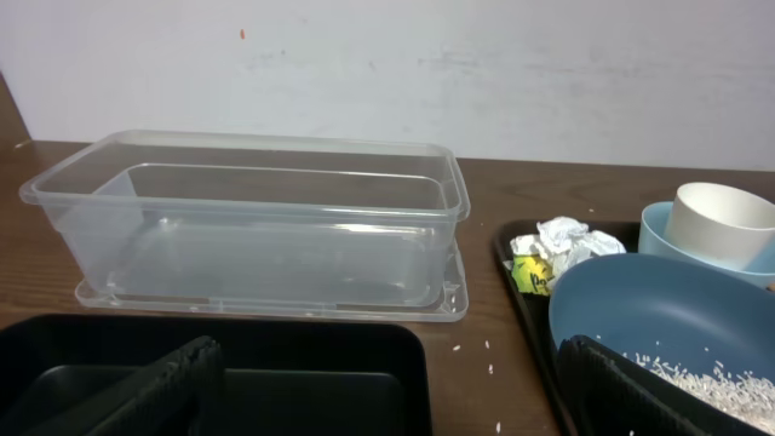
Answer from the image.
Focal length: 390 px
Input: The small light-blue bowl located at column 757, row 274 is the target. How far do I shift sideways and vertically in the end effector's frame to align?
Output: 29.7 centimetres right, 10.6 centimetres down
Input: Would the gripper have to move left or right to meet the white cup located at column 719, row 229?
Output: right
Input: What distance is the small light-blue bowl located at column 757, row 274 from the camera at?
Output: roughly 31.4 centimetres
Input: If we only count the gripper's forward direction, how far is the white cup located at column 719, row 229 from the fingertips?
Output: roughly 20.5 centimetres
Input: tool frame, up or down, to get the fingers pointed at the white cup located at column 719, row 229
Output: down
